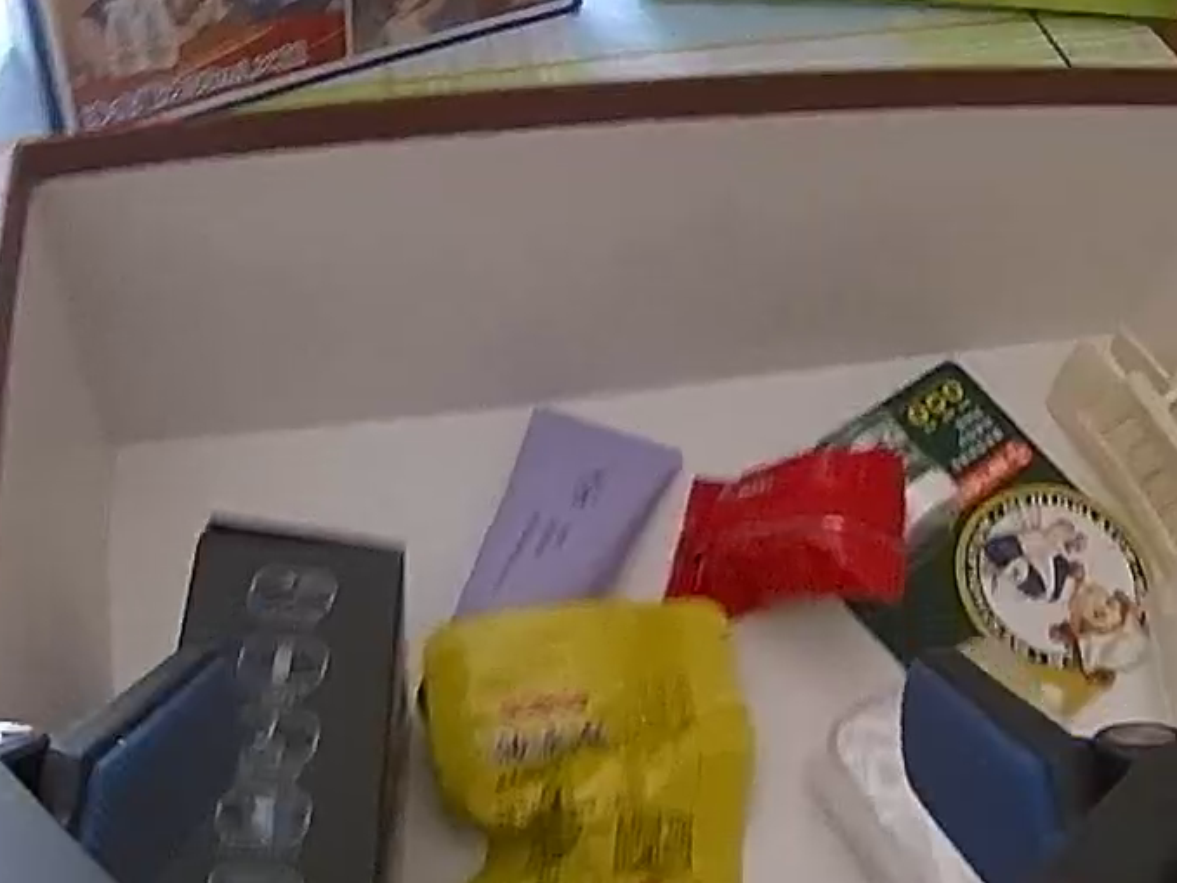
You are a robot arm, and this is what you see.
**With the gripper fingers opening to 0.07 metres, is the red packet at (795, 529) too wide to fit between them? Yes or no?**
No.

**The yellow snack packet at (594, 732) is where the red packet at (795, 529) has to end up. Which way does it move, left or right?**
left

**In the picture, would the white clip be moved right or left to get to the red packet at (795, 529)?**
left

